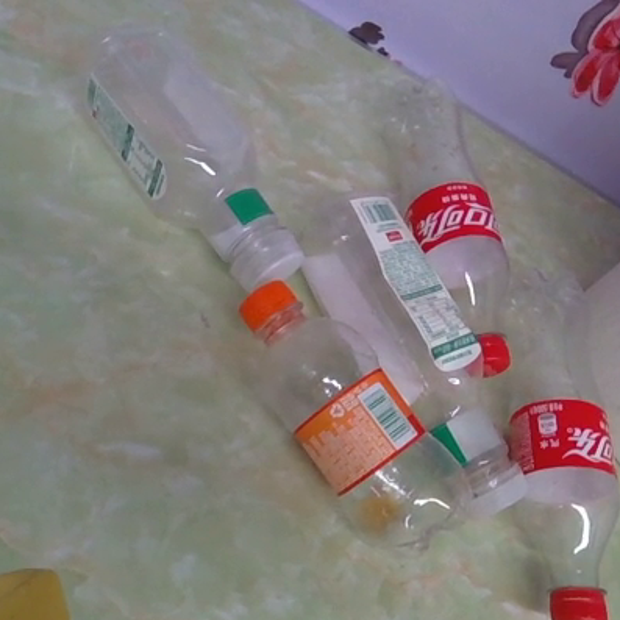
Q1. For grasp planning, which is the physically smaller object: the bottle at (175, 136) or the green-and-white label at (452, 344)?
A1. the green-and-white label

Q2. If the bottle stays put, which way does the green-and-white label go to reach it, right or left?
A2. left

Q3. Picture-wise, is the bottle up or down from the green-and-white label?
A3. up

